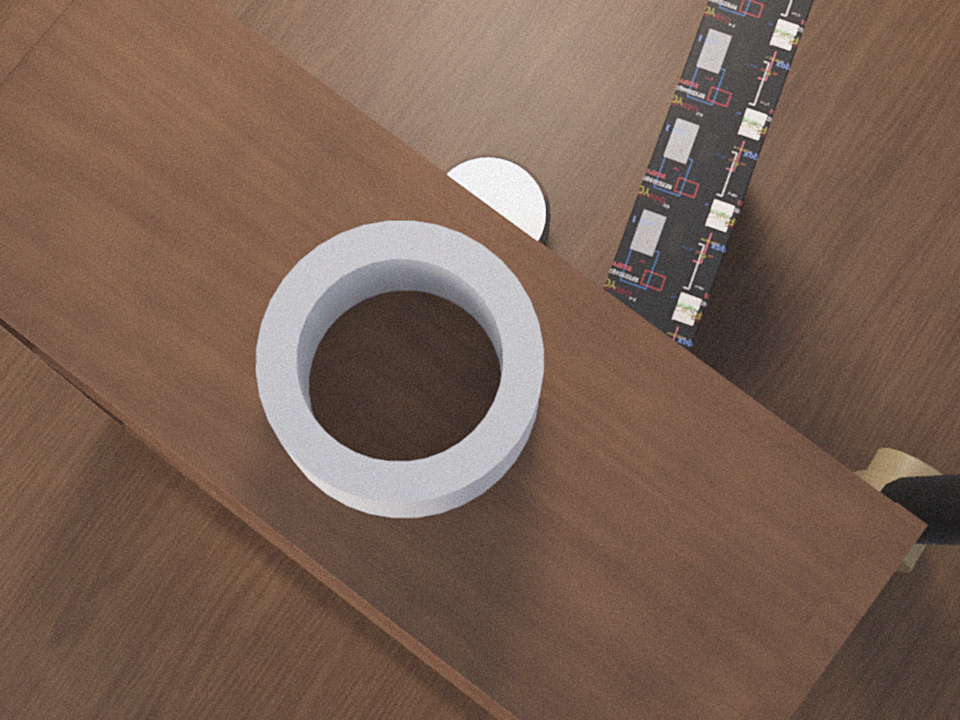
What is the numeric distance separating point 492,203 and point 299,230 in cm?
49.4

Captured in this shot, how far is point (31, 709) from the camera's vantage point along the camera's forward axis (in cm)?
116.6

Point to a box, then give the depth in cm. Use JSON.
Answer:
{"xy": [705, 161], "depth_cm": 93.9}

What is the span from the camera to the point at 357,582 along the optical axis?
68.5cm

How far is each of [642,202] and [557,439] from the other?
270 mm

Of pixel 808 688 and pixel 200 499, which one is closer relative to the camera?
pixel 808 688

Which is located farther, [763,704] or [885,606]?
[885,606]

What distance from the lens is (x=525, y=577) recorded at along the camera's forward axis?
68.6cm

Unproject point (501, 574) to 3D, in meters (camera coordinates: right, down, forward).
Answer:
(0.008, 0.082, 0.686)

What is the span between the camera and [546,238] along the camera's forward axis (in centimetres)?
120.0

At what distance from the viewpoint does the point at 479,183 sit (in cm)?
120.1

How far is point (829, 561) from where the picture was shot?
2.253 ft

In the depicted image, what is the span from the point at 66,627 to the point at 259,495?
1.752 ft

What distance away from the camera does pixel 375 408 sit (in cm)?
69.9

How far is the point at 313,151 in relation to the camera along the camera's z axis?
72.0cm

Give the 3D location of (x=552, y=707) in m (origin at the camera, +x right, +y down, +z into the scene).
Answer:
(0.027, 0.131, 0.676)

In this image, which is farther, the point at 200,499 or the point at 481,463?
the point at 200,499

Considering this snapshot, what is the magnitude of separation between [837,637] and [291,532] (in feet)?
0.698
